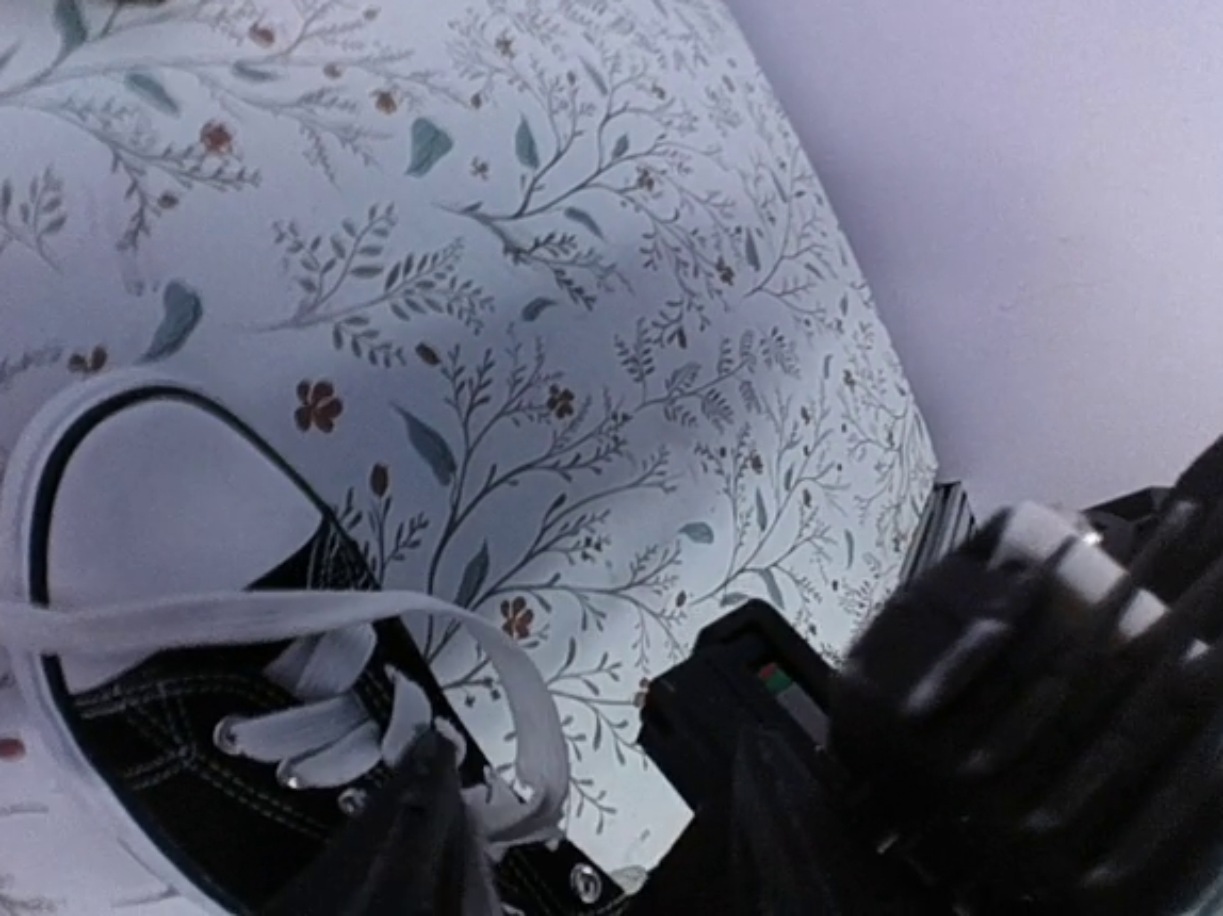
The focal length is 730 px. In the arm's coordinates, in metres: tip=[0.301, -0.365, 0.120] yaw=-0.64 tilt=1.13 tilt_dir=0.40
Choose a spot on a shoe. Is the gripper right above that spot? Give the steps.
Shoe: at (226, 682)
Spot straight below the gripper: (360, 739)
Error right in the image ≈ -0.028 m
Error up in the image ≈ 0.008 m
Image right, in the arm's axes = (cos(yaw), sin(yaw)) = (cos(-0.64), sin(-0.64)) = (0.802, -0.597)
Image up, in the arm's axes = (-sin(yaw), cos(yaw)) = (0.597, 0.802)
Move = error right × image right + error up × image up = -0.028 × (0.802, -0.597) + 0.008 × (0.597, 0.802) = (-0.018, 0.023) m
Goal = tip + move = (0.301, -0.365) + (-0.018, 0.023) = (0.283, -0.342) m
Distance to move = √((-0.018)² + 0.023²) = 0.029 m
Lined up (within 0.02 m)? 0.029 ≥ 0.02, so no
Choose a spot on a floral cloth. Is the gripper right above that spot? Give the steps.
Floral cloth: at (444, 180)
Spot straight below the gripper: (360, 739)
Error right in the image ≈ 0.032 m
Error up in the image ≈ 0.200 m
Image right, in the arm's axes = (cos(yaw), sin(yaw)) = (cos(-0.64), sin(-0.64)) = (0.802, -0.597)
Image up, in the arm's axes = (-sin(yaw), cos(yaw)) = (0.597, 0.802)
Move = error right × image right + error up × image up = 0.032 × (0.802, -0.597) + 0.200 × (0.597, 0.802) = (0.145, 0.141) m
Goal = tip + move = (0.301, -0.365) + (0.145, 0.141) = (0.446, -0.224) m
Distance to move = √(0.145² + 0.141²) = 0.202 m
Lined up (within 0.02 m)? 0.202 ≥ 0.02, so no
